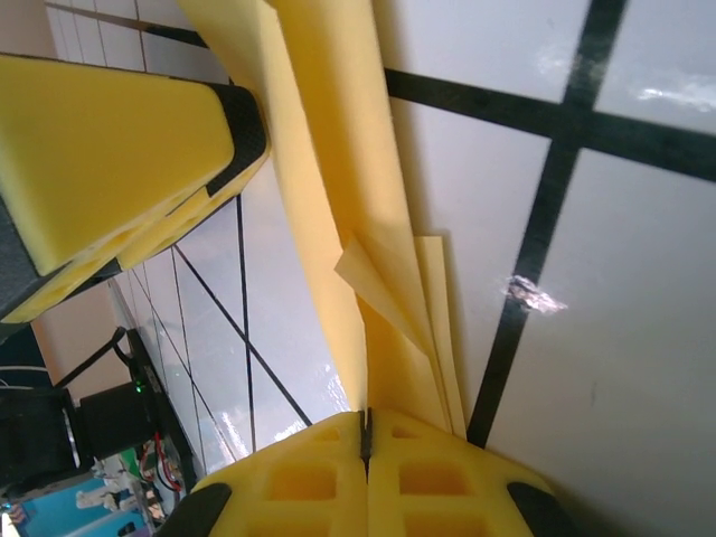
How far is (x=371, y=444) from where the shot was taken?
0.074 meters

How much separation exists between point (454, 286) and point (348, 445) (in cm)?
3.2

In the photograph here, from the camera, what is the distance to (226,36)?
0.333 ft

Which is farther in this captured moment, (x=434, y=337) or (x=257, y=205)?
(x=257, y=205)

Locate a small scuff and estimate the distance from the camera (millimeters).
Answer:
[531, 293], 59 millimeters

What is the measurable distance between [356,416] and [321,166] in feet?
0.158

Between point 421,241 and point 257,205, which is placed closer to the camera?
point 421,241

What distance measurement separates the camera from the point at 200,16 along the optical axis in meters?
0.108

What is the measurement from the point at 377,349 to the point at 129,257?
0.268ft

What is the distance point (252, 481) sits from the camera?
64mm

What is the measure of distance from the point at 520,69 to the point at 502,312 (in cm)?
3.2

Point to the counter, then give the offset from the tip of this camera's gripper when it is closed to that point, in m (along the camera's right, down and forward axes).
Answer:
(639, 335), offset (0.029, -0.028, -0.044)

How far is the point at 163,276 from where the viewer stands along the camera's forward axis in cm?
27.9

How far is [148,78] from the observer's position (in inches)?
2.99

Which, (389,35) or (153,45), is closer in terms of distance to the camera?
(389,35)

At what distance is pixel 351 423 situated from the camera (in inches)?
3.25

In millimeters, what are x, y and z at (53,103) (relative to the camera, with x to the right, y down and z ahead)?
(-48, -27, 68)

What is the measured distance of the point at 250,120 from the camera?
94mm

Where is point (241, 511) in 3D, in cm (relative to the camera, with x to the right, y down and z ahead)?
(-1.5, 3.1, 5.7)
